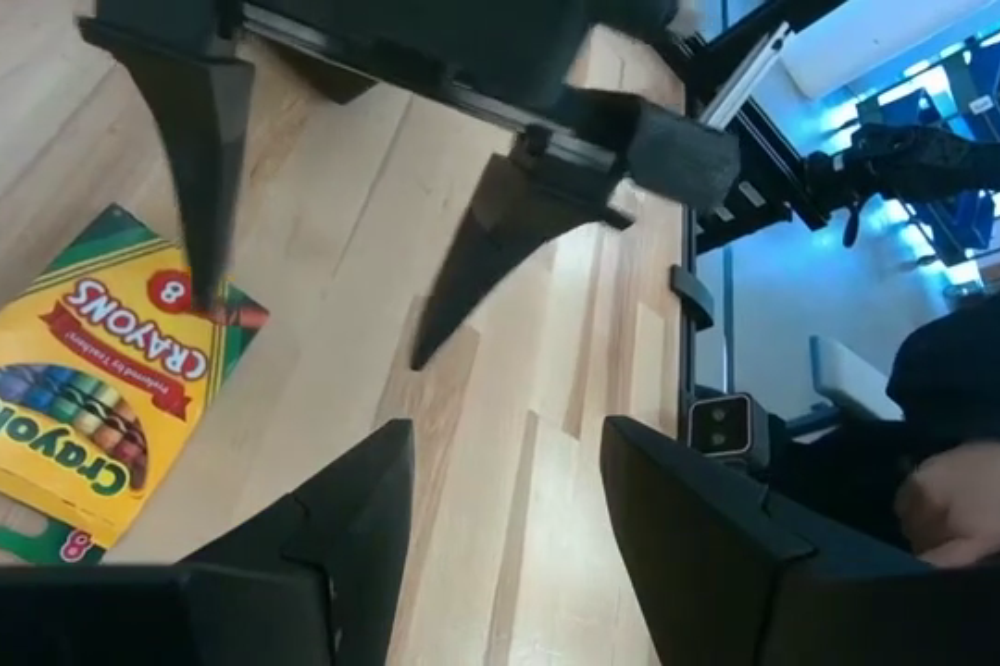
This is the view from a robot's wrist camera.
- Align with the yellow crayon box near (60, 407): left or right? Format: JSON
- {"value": "left"}
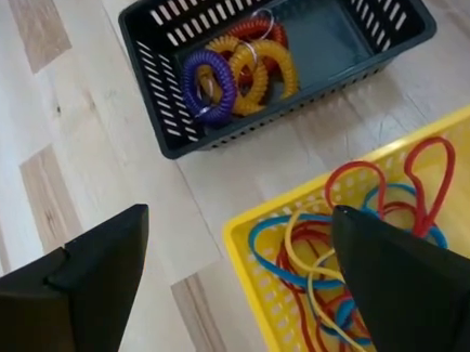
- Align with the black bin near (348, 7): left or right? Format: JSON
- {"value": "right"}
